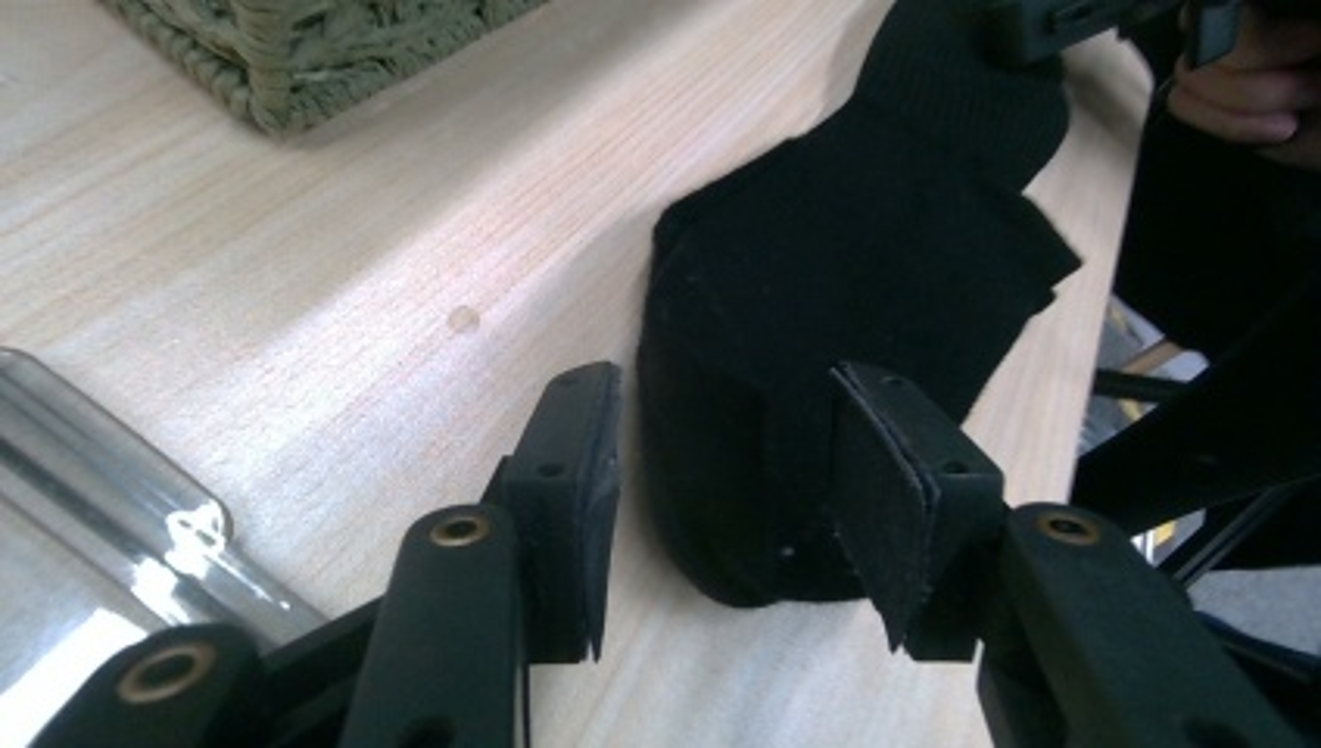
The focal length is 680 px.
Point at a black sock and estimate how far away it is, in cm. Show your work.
Location: (870, 266)
Opposite edges: (680, 201), (978, 394)
Size in the image = √((978 - 680)² + (394 - 201)²) = 355 px
True size ≈ 9.9 cm
Depth = focal length × true size / size in the image = 680 × 9.9 / 355 = 19.0 cm
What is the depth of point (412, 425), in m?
0.12
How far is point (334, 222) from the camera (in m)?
0.13
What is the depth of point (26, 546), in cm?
9.0
